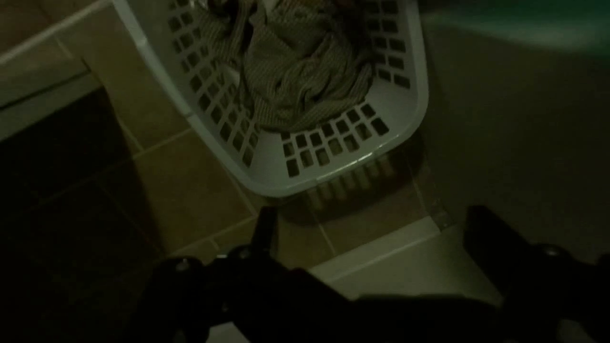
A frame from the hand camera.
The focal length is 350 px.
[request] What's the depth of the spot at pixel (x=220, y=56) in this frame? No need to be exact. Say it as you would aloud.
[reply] seventy-three centimetres
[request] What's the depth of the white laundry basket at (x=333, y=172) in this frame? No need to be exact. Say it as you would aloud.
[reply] sixty-seven centimetres
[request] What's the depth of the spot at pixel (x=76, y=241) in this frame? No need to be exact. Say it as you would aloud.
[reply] ninety-eight centimetres
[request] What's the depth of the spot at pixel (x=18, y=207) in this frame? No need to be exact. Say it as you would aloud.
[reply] ninety-one centimetres
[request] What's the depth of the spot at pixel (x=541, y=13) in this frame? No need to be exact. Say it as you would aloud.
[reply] thirty-six centimetres
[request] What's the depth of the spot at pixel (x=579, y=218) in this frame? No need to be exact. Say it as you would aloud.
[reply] thirty-eight centimetres
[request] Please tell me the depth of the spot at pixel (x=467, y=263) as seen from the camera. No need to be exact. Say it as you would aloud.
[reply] ninety-one centimetres
